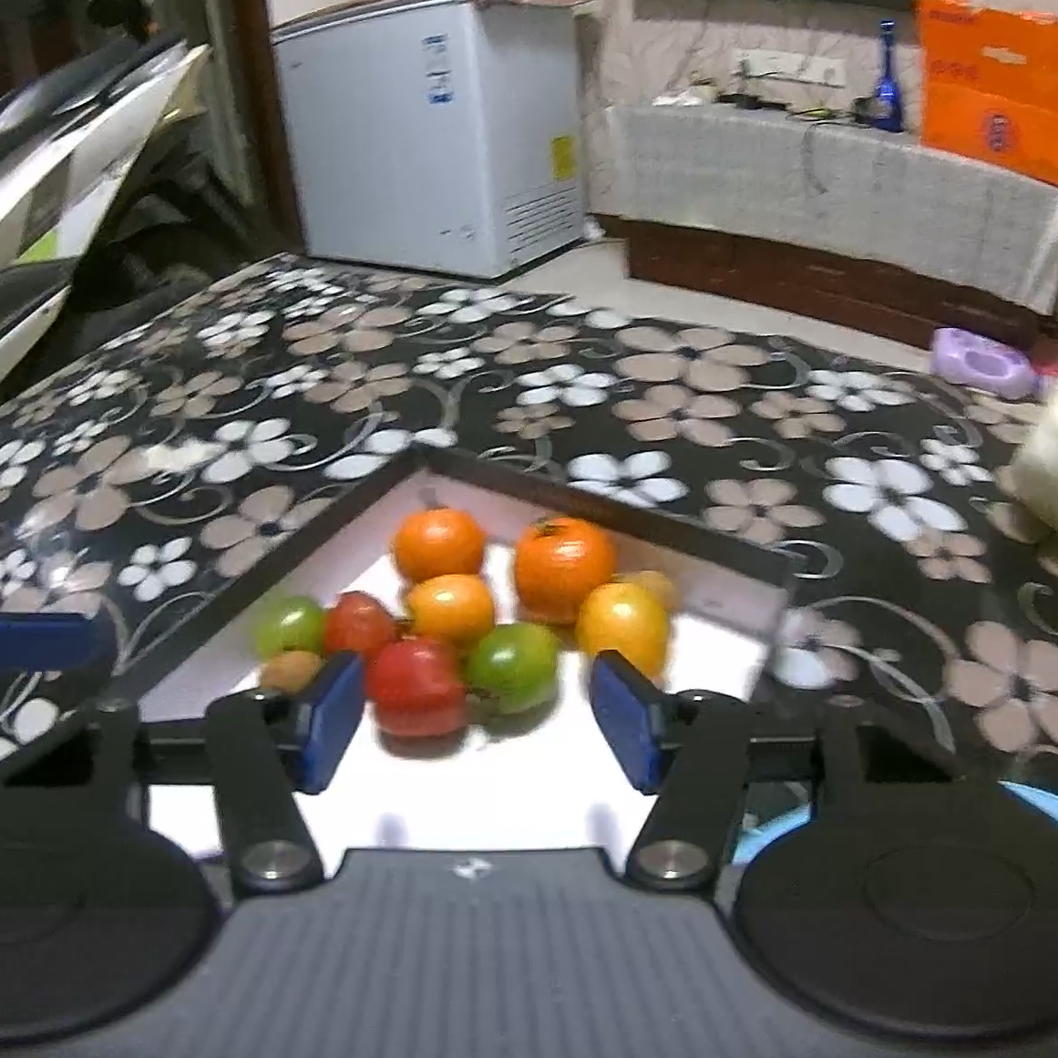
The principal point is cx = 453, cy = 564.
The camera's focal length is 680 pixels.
The camera defines the axes x right, y up, z forward. What's the position of the scooter relative to it in cm?
=> [-74.4, 48.7, 81.2]
